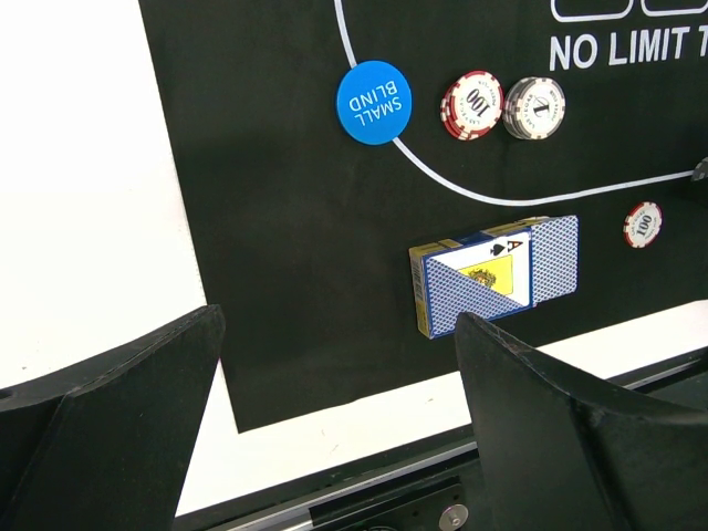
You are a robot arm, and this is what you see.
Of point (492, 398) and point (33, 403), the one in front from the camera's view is point (33, 403).
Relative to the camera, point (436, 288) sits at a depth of 305 millimeters.
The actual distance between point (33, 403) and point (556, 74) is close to 353 millimeters.
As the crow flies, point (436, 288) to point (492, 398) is 200 millimeters.
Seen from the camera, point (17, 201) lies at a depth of 235 millimeters.
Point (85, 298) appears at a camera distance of 258 millimeters.
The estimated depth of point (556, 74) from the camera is 311 millimeters.
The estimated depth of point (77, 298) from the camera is 257 millimeters.
